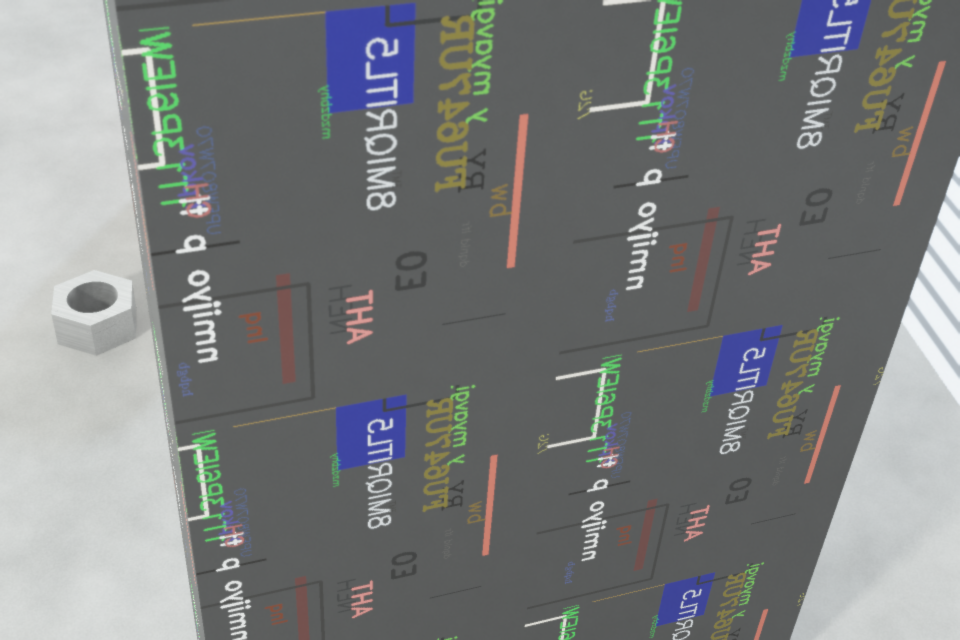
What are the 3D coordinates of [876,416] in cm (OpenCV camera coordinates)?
(16.5, 4.0, 53.3)

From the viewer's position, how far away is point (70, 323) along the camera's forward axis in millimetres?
528

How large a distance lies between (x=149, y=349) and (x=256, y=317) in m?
0.29

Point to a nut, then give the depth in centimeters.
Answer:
(91,300), 55.2 centimeters

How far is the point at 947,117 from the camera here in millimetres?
291

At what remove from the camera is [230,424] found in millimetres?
281

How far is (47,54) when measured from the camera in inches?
28.47

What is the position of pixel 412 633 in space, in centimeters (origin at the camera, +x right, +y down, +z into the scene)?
(-1.9, 8.6, 35.3)

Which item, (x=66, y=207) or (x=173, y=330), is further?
(x=66, y=207)

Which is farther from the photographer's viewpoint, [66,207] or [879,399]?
[66,207]

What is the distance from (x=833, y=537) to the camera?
48.2 centimetres

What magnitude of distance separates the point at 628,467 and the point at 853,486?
7.86 inches

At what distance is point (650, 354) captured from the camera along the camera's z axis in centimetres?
31.0

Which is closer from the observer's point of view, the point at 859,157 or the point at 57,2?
the point at 859,157

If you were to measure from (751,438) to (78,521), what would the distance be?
0.838ft

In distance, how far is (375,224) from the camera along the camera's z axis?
259 mm

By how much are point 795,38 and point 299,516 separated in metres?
0.16

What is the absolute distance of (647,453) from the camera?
0.34 m
